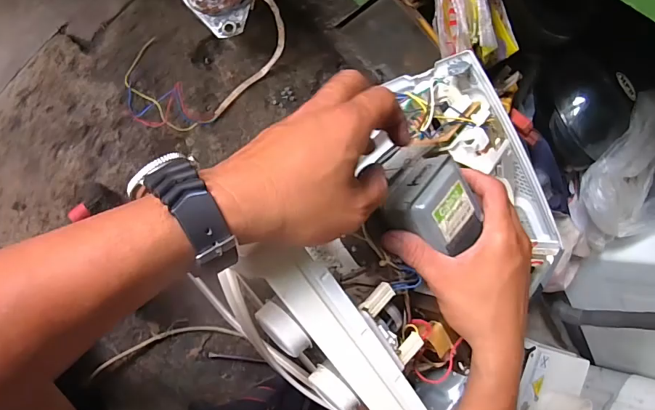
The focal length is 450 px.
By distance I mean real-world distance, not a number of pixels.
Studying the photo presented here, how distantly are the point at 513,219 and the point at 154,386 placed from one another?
2.022 feet

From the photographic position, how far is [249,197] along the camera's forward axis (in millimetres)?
219

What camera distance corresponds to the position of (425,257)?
341 mm

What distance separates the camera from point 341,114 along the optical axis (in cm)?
25.6

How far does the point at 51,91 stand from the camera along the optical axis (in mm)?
600

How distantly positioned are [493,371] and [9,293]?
1.074ft

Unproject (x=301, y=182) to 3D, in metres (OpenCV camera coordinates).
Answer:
(-0.014, -0.012, 0.234)

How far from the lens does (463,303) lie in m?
0.321

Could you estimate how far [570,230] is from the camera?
2.522 ft

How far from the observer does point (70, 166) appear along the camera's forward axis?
60.6 centimetres

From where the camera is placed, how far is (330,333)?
305mm

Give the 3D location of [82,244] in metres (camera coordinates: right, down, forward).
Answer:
(-0.112, 0.018, 0.184)

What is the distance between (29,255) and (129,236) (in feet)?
0.167

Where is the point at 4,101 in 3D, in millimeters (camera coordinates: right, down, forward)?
(-496, -175, 556)

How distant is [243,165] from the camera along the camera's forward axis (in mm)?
234

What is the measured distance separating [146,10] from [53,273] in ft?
2.142
